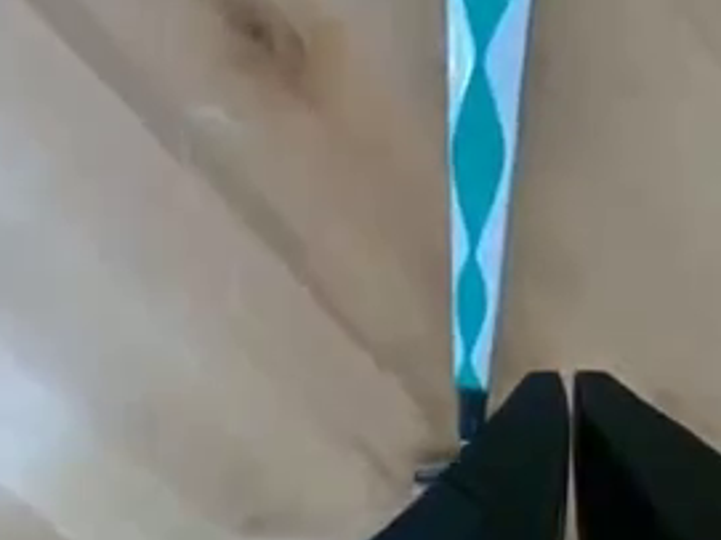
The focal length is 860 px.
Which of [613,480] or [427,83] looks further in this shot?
[427,83]

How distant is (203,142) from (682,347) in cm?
9.8

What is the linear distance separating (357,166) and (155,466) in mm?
115

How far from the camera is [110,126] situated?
0.168 m

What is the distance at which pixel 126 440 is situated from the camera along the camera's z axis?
0.747 ft

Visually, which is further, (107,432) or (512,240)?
(107,432)

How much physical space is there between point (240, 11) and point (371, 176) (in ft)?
0.116

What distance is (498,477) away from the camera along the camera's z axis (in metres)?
0.073

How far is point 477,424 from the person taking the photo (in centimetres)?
18.8

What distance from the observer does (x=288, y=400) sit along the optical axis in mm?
201

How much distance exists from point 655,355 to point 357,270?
61 mm

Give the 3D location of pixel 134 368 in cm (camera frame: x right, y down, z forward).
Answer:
(-5.1, 2.3, 21.0)

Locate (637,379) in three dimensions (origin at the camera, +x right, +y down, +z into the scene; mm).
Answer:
(56, 22, 167)

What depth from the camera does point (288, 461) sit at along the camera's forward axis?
215 mm

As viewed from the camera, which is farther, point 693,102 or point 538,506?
point 693,102

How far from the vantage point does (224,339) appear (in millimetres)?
195

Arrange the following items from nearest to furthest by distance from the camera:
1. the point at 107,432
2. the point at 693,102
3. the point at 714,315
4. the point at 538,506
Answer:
the point at 538,506 → the point at 693,102 → the point at 714,315 → the point at 107,432

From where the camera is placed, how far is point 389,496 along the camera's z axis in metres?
0.212

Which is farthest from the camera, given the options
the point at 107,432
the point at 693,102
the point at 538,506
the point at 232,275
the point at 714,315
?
the point at 107,432

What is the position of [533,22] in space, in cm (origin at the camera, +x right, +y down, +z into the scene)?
(2.7, -3.8, 13.0)

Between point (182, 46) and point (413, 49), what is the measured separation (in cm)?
4.1

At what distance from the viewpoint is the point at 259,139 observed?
0.524 feet

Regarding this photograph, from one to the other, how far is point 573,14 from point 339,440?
0.380 feet
